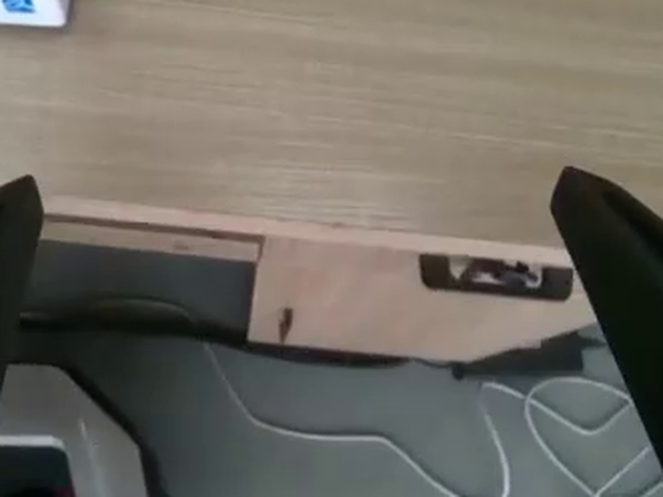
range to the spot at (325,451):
104 cm.
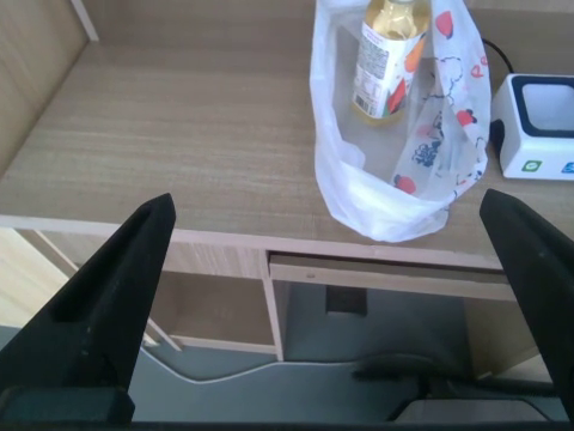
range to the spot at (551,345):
9 cm.
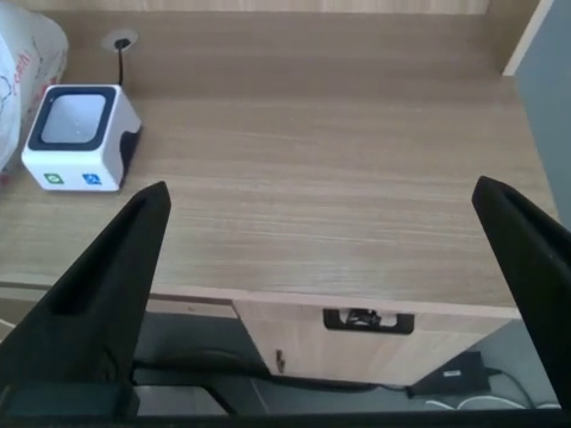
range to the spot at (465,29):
59 cm.
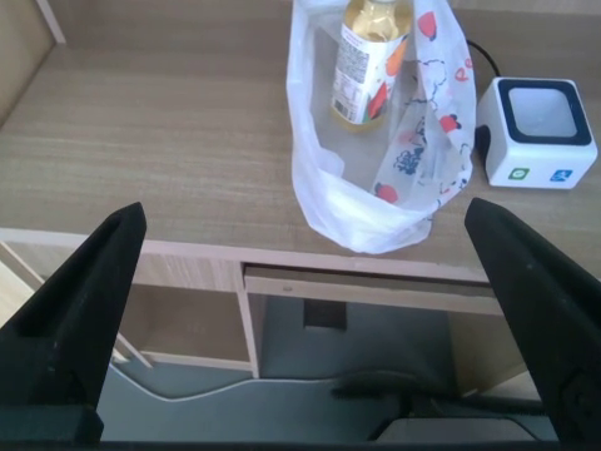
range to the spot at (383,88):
48 cm.
